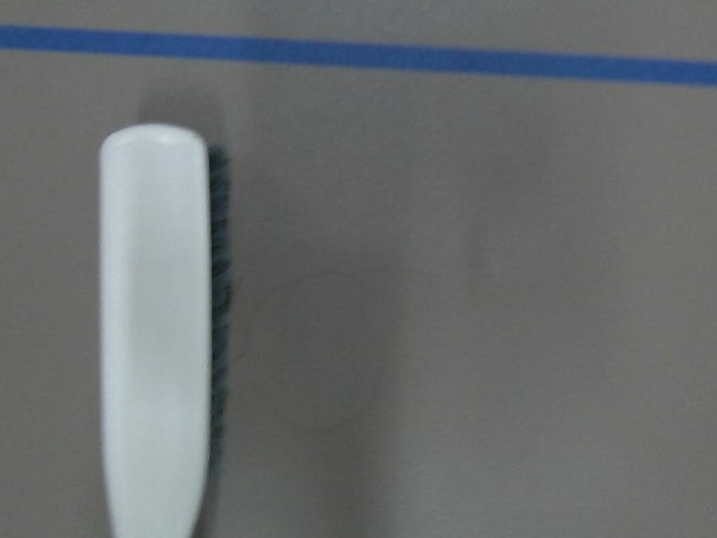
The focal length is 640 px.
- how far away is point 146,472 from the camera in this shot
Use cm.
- 26.8 cm
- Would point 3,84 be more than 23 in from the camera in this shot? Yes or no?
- No
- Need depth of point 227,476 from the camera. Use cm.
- 28.1 cm
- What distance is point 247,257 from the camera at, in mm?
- 279 mm
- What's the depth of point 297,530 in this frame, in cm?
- 28.2 cm
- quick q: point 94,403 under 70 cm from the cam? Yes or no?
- Yes
